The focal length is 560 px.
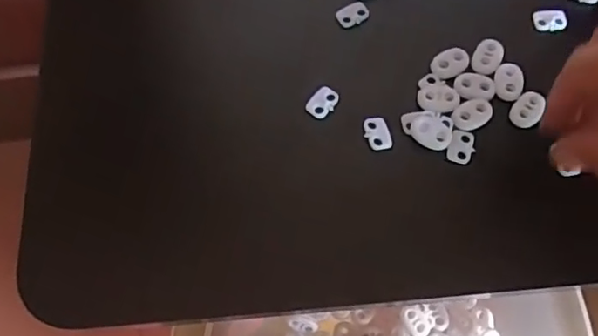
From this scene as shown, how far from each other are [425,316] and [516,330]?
58 mm

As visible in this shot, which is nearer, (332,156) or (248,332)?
(248,332)

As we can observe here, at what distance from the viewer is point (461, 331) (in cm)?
36.8

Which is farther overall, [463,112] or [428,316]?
[428,316]

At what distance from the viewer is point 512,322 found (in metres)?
0.366

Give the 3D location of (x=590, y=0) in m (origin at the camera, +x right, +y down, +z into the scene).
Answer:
(0.173, -0.100, 0.331)

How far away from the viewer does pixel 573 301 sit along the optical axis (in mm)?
325

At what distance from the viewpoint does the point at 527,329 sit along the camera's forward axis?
0.355m

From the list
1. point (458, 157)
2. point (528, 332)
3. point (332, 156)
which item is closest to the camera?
point (458, 157)

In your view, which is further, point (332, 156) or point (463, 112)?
point (332, 156)

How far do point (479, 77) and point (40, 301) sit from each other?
1.946ft

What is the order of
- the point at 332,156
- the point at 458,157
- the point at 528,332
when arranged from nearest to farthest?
the point at 458,157, the point at 528,332, the point at 332,156

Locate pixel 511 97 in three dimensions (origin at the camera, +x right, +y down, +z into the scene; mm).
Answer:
(116, -38, 306)

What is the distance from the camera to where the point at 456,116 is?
30.0cm

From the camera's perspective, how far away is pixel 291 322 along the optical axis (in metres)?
0.371

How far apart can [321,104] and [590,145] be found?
0.438ft

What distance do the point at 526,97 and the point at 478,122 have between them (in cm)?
3.0

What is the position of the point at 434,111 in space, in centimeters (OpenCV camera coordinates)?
(7.3, -3.0, 29.9)

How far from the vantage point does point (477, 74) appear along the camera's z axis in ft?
1.017

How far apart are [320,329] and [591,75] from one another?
23.2 centimetres

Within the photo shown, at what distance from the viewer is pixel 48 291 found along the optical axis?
0.676m

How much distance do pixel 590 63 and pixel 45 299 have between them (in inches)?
25.63

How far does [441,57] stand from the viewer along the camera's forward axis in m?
0.312
